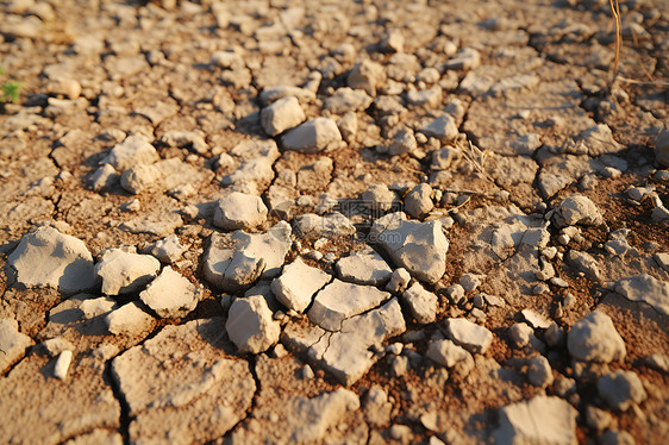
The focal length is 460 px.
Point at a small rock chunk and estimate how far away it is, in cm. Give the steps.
Position in the image: (52, 262)
Opposite edges: (12, 252), (93, 271)
Size in the image = √((93 − 12)² + (271 − 252)²) = 83 px
Physical size ≈ 6.0 cm
Depth = focal length × physical size ÷ size in the image = 460 × 6.0 ÷ 83 = 33.3 cm
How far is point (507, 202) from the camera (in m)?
0.390
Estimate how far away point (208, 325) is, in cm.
31.5
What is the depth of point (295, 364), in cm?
29.6
